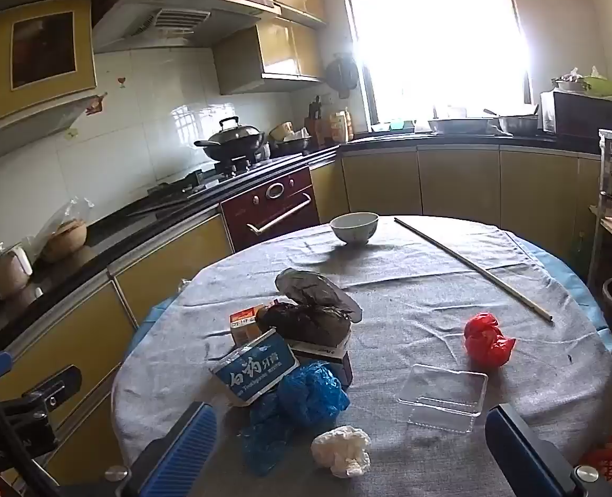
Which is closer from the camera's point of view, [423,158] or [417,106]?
[423,158]

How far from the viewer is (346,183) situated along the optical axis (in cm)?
182.8

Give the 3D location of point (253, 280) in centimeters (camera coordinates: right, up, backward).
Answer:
(-11.6, -6.8, -71.1)

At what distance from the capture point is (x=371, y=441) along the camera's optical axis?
0.902 feet

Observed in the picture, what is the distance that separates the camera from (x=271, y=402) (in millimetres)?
306

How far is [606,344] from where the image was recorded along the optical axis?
269 mm

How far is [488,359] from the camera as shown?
30.4 cm

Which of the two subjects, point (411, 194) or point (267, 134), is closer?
point (411, 194)

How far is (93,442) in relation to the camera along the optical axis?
0.565 m

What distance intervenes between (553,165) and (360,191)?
1059mm

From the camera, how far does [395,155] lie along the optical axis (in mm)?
1637

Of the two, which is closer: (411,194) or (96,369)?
(96,369)

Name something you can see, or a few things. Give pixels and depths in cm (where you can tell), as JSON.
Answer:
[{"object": "round worktop", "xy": [396, 491], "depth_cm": 21.6}, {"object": "window", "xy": [428, 28]}]

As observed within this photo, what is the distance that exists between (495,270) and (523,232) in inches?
46.20

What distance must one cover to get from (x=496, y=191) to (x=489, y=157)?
0.174m

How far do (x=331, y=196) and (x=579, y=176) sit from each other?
1.296 metres

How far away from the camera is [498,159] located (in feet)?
4.485

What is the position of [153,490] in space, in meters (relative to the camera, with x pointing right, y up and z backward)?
(-0.042, -0.058, -0.059)
